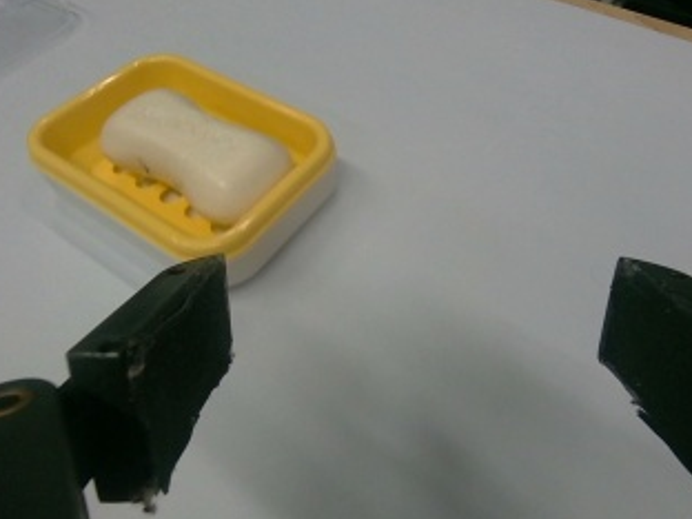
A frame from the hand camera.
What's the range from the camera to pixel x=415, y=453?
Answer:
roughly 7.0 inches
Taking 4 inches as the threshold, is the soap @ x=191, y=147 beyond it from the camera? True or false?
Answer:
true
